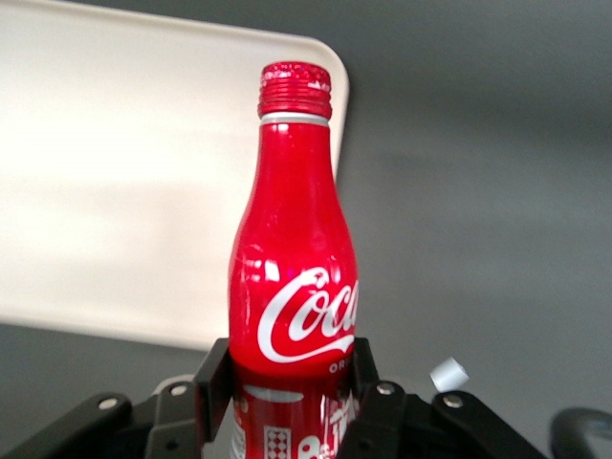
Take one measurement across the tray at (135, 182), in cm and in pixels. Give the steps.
Actual size ≈ 26.6 cm
Edges: (134, 339), (178, 20)
Apparent size = √((178 - 134)² + (339 - 20)²) = 322 px
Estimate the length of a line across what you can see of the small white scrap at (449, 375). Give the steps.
Actual size ≈ 3.0 cm
Edges: (435, 386), (462, 366)
Apparent size = √((462 - 435)² + (386 - 366)²) = 34 px
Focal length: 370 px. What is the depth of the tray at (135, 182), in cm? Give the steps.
Distance = focal length · actual size / apparent size = 370 · 26.6 / 322 = 30.6 cm
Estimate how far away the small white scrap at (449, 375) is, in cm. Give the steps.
Distance = focal length · actual size / apparent size = 370 · 3.0 / 34 = 32.6 cm
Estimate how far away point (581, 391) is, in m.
0.34
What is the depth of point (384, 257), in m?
0.32
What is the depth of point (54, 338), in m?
0.33
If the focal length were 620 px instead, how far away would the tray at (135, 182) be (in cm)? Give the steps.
Distance = focal length · actual size / apparent size = 620 · 26.6 / 322 = 51.2 cm
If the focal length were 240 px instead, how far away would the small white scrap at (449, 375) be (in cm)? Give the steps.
Distance = focal length · actual size / apparent size = 240 · 3.0 / 34 = 21.2 cm
